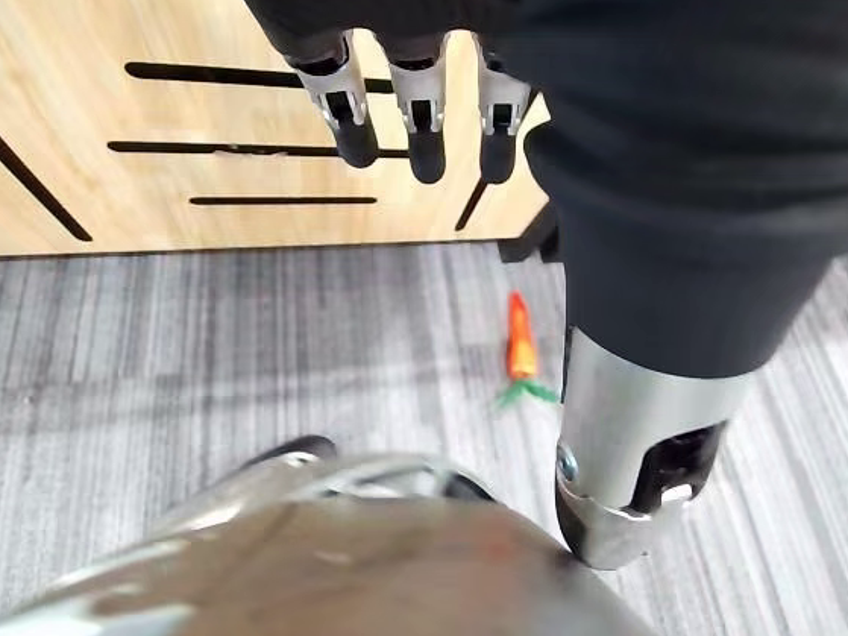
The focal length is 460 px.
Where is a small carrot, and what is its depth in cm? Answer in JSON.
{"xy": [521, 357], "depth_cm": 69.3}
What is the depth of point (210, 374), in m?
0.601
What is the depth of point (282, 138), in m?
0.424
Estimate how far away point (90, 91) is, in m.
0.344
